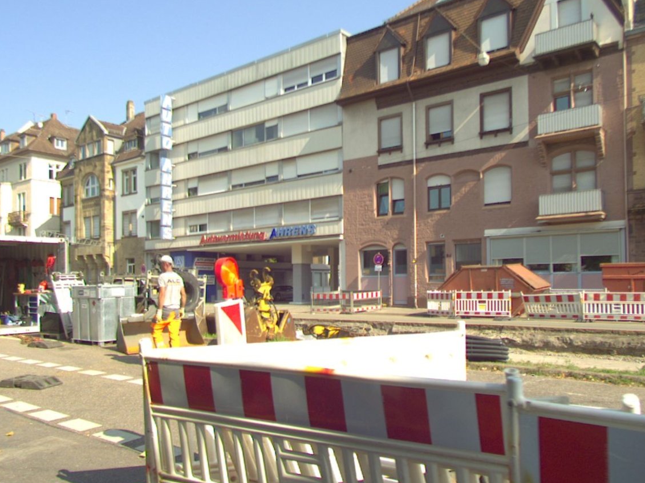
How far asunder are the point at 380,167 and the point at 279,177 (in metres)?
7.60

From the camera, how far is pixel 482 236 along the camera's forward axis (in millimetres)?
28754

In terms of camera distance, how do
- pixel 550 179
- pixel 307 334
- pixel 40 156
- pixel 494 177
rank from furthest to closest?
pixel 40 156 > pixel 494 177 > pixel 550 179 > pixel 307 334

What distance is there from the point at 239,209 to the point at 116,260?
1556 cm

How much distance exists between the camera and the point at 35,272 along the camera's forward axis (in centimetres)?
1671

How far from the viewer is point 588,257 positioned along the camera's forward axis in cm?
2579

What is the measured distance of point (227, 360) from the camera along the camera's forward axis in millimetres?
9731

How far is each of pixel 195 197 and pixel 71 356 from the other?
32.8 metres

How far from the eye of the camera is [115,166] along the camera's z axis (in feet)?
157

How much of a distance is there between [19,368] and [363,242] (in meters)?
24.7

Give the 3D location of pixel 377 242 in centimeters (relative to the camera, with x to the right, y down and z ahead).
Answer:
(302, 7, 3227)

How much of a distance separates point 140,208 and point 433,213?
26.2 m

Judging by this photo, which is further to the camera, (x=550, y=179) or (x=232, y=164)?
(x=232, y=164)

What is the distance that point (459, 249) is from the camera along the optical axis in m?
29.8

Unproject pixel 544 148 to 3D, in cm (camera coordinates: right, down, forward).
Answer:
(1012, -409, 2704)

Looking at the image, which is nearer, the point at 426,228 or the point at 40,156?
the point at 426,228

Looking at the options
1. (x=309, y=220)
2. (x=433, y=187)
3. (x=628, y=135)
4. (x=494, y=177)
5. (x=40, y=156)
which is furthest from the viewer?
(x=40, y=156)

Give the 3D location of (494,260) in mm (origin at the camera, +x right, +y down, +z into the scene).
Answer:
(8284, 913, 28259)

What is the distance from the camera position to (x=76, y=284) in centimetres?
1383

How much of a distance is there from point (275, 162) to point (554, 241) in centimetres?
1790

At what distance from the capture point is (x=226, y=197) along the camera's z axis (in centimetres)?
3995

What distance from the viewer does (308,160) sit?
35.8 m
